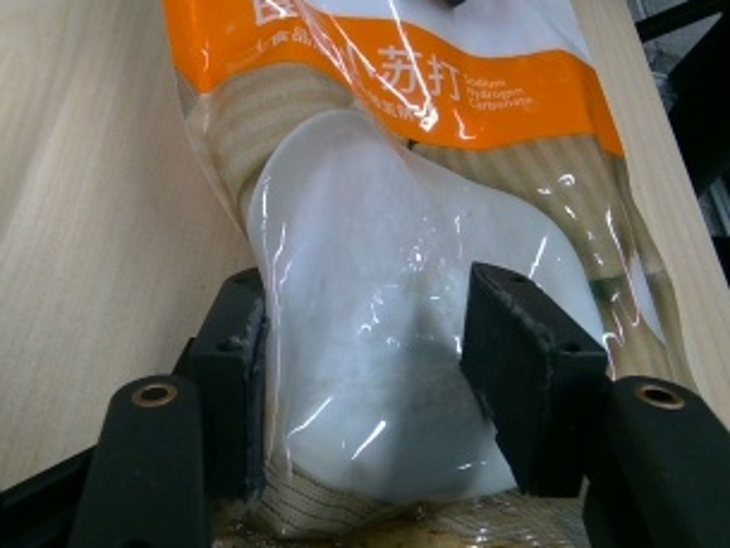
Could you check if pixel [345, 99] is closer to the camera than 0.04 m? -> no
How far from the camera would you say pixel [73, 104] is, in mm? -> 147 mm
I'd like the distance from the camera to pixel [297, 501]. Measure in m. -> 0.083 m
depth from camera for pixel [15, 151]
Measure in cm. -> 13.4 cm
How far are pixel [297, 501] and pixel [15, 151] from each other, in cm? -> 12.1 cm
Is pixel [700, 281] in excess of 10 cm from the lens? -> yes
